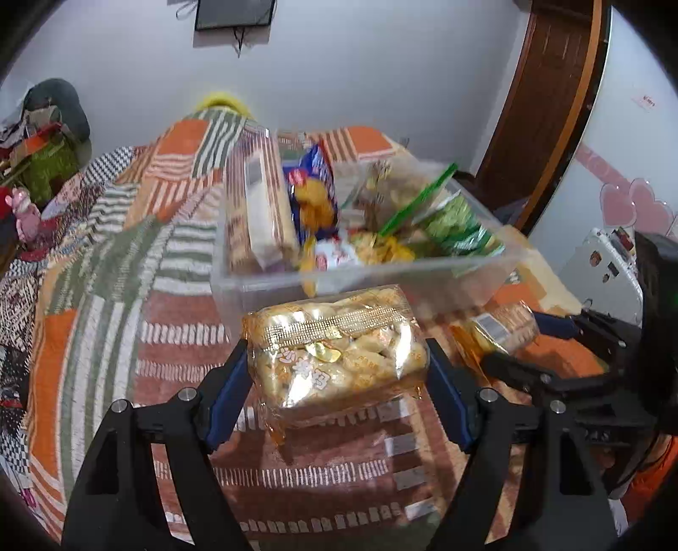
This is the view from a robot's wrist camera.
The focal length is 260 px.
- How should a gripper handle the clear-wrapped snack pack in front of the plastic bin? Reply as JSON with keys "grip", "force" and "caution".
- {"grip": "close evenly on the two short ends", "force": "light", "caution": "the contents may crumble and the thin wrapper can slip or tear"}
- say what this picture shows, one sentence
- A black gripper holds a clear-wrapped snack pack in front of a translucent plastic bin of packaged snacks on a patterned bedspread.
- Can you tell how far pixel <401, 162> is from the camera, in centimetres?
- I'd say 19.5 centimeters.
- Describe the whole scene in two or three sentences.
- A translucent bin full of snack packets sits on a bed covered with a striped, patchwork-style cloth in orange, green, brown and white. Two dark gripper fingers hold a shiny wrapped snack in front of it, while another black gripper on the right is by a smaller packet. Behind are a pale wall, a brown wooden door and a white surface with pink heart decorations, with a pink toy and a pile of items on the left.
